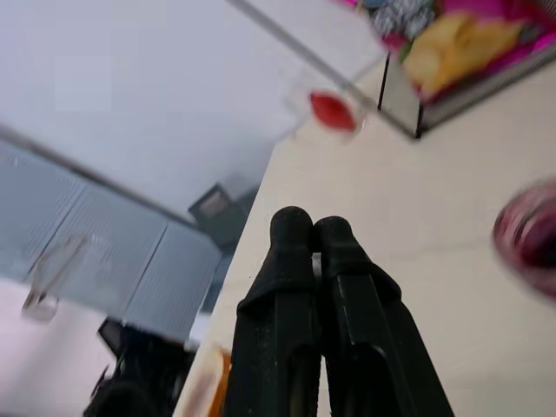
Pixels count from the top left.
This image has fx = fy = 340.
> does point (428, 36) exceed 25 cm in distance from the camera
yes
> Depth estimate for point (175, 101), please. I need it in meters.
about 0.888 m
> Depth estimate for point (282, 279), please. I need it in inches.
about 2.6 in
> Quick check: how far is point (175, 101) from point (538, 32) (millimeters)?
about 777 mm
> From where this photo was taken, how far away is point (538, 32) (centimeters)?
about 29.8 cm
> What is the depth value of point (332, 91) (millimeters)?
about 526 mm
